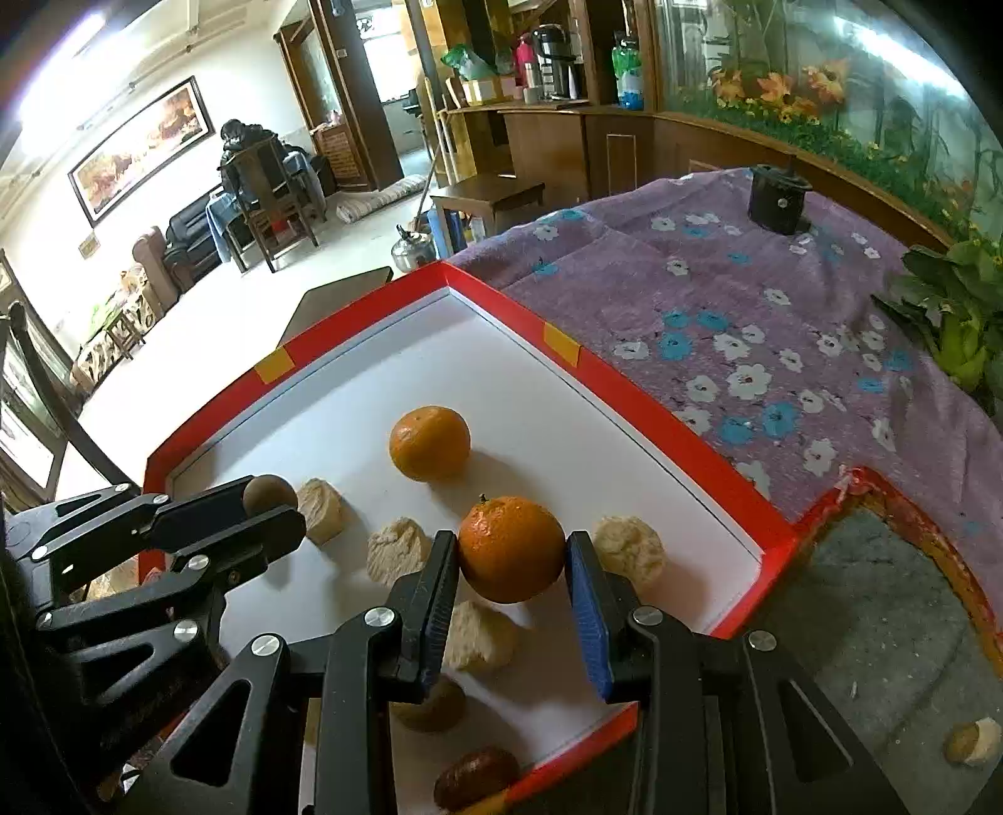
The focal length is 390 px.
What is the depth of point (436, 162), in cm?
165.5
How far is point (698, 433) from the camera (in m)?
0.169
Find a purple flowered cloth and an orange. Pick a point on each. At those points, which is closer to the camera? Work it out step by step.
Purple flowered cloth: at (753, 332), depth ≈ 19.9 cm
Orange: at (509, 538), depth ≈ 10.8 cm
Depths: 10.8 < 19.9
Closer: orange
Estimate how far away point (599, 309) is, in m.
0.230
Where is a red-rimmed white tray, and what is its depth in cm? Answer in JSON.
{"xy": [562, 431], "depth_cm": 17.3}
